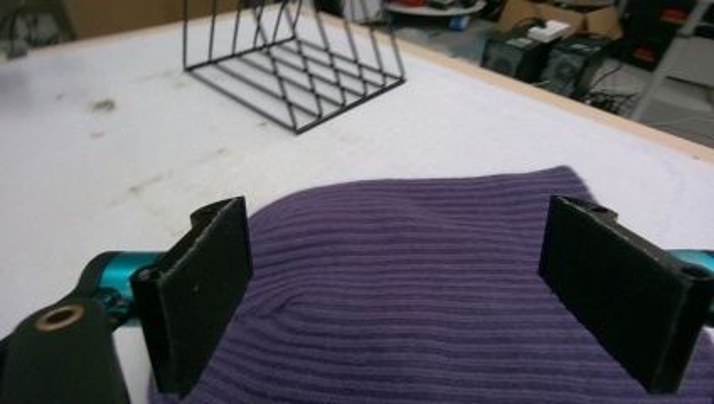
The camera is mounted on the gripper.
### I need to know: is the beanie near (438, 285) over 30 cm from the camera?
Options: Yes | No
No

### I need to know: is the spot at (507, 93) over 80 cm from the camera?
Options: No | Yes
No

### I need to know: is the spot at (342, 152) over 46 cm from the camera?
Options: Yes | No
No

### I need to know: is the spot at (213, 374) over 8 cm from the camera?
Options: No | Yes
Yes

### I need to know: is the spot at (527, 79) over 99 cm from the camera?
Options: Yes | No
Yes

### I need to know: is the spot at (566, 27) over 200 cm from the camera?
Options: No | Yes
No

